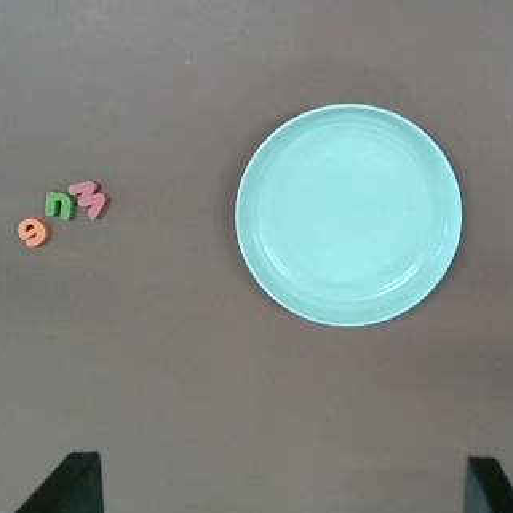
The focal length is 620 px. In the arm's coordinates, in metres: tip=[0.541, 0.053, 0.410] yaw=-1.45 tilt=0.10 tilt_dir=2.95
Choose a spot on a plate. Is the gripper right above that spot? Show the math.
Plate: pixel (349, 195)
Where the gripper would land: (327, 215)
Gap right in the image: about 0.019 m
Gap up in the image: about 0.018 m
Image right, in the arm's axes = (cos(yaw), sin(yaw)) = (cos(-1.45), sin(-1.45)) = (0.121, -0.993)
Image up, in the arm's axes = (-sin(yaw), cos(yaw)) = (0.993, 0.121)
Move = gap right * image right + gap up * image up = 0.019 * (0.121, -0.993) + 0.018 * (0.993, 0.121) = (0.020, -0.017) m
Goal = tip + move = (0.541, 0.053) + (0.020, -0.017) = (0.561, 0.036) m
Distance to move = sqrt(0.020^2 + (-0.017)^2) = 0.026 m
Lined up (within 0.02 m)? 0.026 >= 0.02, so no
